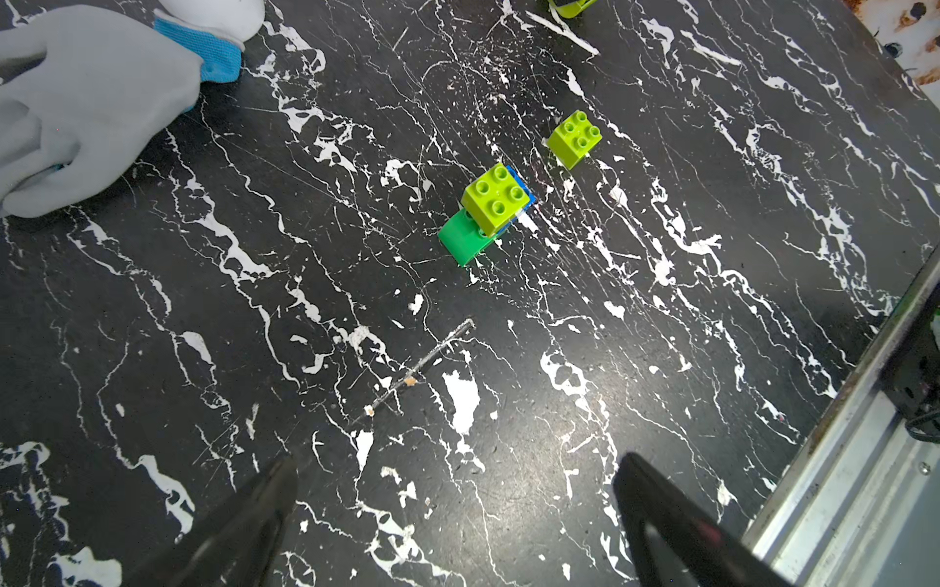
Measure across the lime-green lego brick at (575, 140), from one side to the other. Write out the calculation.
Physical span ≈ 3.1 cm
Opposite edges: (559, 124), (587, 152)
Span in the image = √((587 − 559)² + (152 − 124)²) = 40 px
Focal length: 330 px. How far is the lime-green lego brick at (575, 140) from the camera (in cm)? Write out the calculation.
Distance from the camera = focal length × physical span ÷ span in the image = 330 × 3.1 ÷ 40 = 25.6 cm
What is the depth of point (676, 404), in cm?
26.7
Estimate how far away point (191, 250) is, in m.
0.231
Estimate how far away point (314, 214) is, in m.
0.249
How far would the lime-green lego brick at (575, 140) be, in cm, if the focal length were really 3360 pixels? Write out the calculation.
Distance from the camera = focal length × physical span ÷ span in the image = 3360 × 3.1 ÷ 40 = 260.4 cm
